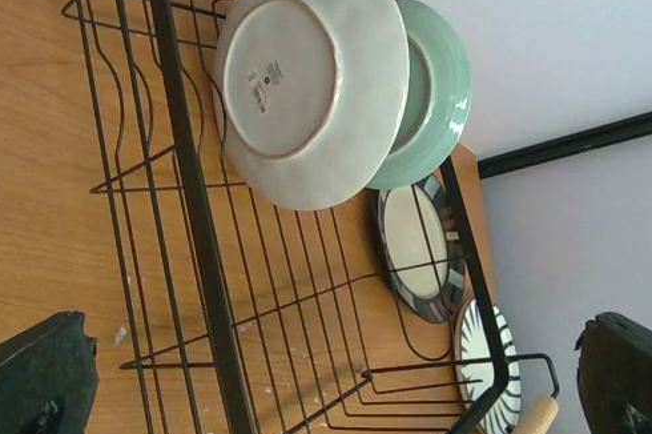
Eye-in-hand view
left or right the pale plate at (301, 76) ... Left.
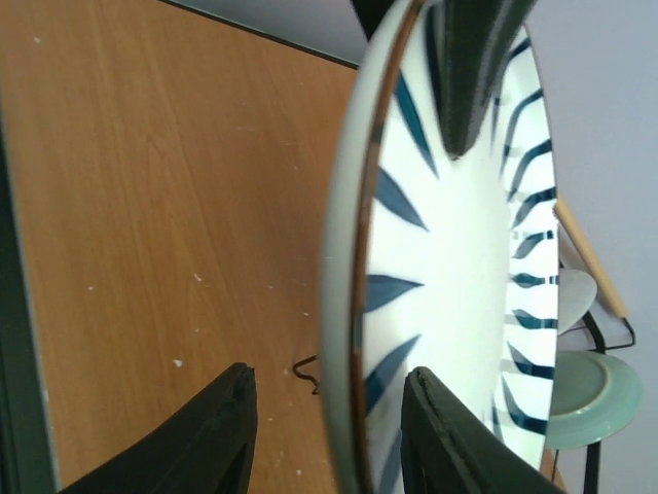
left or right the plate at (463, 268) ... Right.
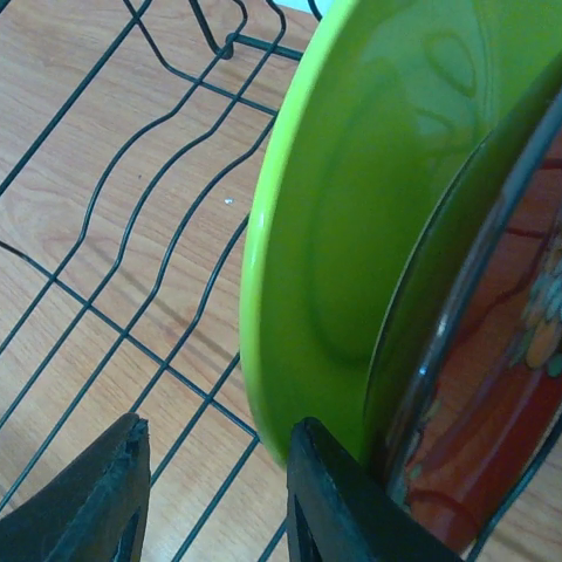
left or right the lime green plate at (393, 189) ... Right.
